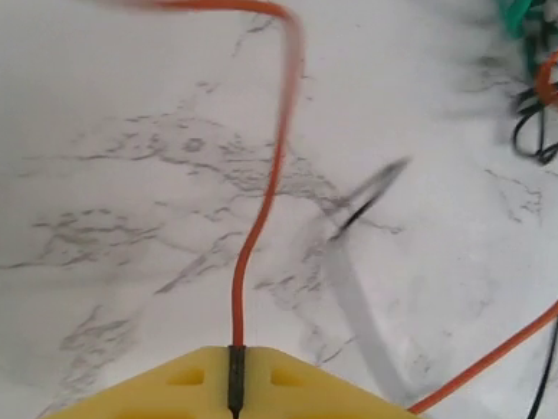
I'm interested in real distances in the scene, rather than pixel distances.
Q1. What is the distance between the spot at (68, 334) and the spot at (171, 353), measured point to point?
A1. 2.8 cm.

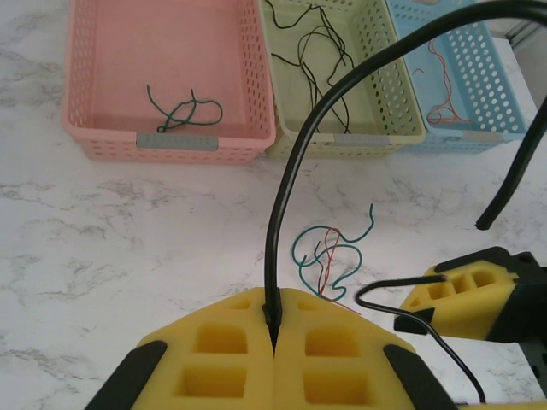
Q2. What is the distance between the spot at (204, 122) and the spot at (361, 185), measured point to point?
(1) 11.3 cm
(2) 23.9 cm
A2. (2) 23.9 cm

